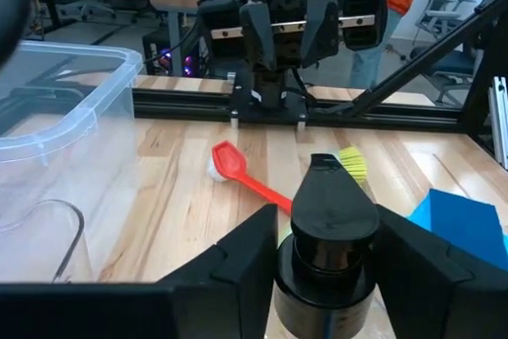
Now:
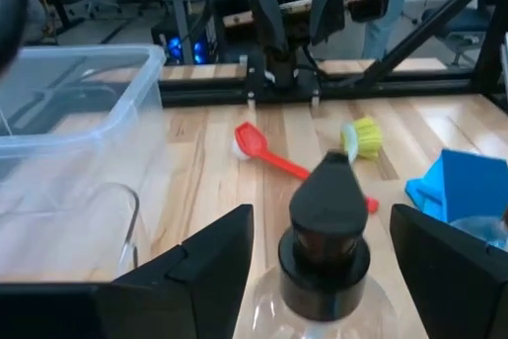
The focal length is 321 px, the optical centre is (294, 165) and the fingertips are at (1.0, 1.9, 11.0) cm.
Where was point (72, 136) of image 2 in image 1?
[15, 142]
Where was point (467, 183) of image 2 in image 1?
[455, 226]
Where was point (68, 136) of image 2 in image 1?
[12, 141]
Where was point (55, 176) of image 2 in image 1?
out of view
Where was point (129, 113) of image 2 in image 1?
[88, 120]
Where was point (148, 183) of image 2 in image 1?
[110, 198]
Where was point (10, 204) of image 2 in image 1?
out of view
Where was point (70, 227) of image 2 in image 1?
out of view
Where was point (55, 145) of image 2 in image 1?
out of view
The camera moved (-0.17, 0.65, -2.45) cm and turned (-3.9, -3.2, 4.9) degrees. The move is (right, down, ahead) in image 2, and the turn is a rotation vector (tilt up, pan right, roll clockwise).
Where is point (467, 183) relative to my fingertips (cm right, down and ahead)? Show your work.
In image 1: (455, 226)
Lens distortion: small, but the parallax is too slight for a reliable depth
Depth ≈ 29.6 cm
Right of the camera = (x − centre x) × depth / focal length = (467 − 294) × 29.6 / 321 = 16.0 cm
Down from the camera = (y − centre y) × depth / focal length = (183 − 165) × 29.6 / 321 = 1.7 cm
Offset = (right, down, depth) − fingertips = (16.0, 1.7, 29.6) − (1.0, 1.9, 11.0) = (15.0, -0.2, 18.6) cm
Is that point where the fingertips would close? no
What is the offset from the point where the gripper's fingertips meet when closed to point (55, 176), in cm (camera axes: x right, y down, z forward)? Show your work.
In image 1: out of view, so can't triangulate
Depth ≈ 21.8 cm
Right of the camera ≈ -16.5 cm
Down from the camera ≈ 0.8 cm
Offset = (right, down, depth) − fingertips = (-16.5, 0.8, 21.8) − (1.0, 1.9, 11.0) = (-17.5, -1.1, 10.8) cm
Is that point where the fingertips would close? no
